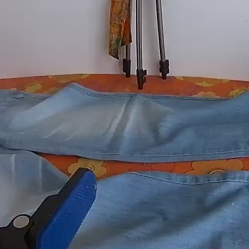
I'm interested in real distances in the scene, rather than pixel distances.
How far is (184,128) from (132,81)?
263 mm

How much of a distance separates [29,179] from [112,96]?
0.295 metres

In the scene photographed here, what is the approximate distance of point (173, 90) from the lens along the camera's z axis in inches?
23.16

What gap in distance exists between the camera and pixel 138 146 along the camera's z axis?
1.374ft

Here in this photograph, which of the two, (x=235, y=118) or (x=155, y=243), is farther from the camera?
(x=235, y=118)

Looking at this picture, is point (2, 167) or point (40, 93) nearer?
point (2, 167)

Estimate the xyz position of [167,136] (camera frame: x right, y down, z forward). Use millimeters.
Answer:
(77, 22, 424)

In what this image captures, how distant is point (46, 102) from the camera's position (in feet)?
1.734

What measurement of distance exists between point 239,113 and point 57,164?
0.374m

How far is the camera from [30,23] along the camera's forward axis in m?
0.683

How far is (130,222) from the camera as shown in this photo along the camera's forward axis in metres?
0.287

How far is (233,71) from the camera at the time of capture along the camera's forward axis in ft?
1.998

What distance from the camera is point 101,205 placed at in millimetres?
305

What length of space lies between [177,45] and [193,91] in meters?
0.138

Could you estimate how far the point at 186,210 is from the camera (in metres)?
0.292

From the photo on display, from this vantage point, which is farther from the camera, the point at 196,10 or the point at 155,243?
the point at 196,10

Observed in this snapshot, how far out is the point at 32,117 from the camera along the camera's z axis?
50.9 centimetres

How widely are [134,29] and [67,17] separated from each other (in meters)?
0.216

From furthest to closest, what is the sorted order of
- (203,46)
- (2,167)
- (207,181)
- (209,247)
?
(203,46), (2,167), (207,181), (209,247)

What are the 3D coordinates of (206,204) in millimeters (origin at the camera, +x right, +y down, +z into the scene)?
(103, 108, 293)

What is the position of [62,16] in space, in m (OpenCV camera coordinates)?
(-0.198, -0.304, 0.646)

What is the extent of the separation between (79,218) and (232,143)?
35.7cm

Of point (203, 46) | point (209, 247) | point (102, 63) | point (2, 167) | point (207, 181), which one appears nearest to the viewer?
point (209, 247)
